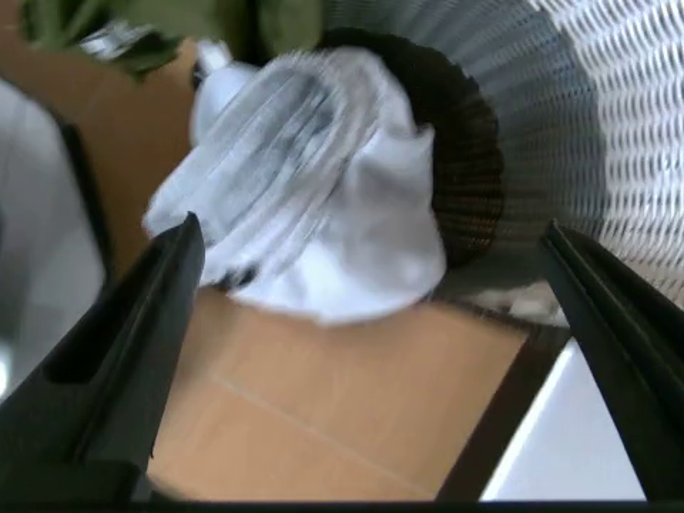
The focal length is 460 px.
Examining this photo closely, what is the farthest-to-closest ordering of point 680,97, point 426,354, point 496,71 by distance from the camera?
point 426,354, point 496,71, point 680,97

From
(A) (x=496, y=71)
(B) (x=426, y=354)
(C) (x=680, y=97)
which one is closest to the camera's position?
(C) (x=680, y=97)

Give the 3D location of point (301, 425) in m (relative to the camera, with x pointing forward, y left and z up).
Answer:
(0.741, 0.065, -0.270)

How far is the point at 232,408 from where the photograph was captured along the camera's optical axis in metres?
0.713

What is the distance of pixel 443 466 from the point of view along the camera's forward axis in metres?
0.817

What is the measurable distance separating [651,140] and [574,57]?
126mm

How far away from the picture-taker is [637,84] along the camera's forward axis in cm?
48.3

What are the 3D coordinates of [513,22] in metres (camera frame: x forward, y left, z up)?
(0.546, -0.202, 0.276)

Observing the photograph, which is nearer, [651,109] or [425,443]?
[651,109]

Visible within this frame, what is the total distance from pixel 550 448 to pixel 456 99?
21.99 inches

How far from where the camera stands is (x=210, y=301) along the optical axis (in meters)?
0.684

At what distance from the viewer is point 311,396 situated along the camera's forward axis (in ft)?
2.418

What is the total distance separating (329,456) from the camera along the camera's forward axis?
75.9 cm

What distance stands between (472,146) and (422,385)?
398mm

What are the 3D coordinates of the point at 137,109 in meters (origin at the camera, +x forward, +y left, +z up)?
(0.641, 0.283, 0.205)

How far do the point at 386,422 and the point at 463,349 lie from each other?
0.588 feet

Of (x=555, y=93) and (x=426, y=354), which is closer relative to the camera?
(x=555, y=93)

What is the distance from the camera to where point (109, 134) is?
633mm

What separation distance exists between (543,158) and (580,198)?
0.079m

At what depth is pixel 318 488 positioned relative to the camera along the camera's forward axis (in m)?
0.751

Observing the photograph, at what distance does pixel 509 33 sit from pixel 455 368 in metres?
0.517

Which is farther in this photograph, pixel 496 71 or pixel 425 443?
pixel 425 443

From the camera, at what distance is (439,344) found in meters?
0.781
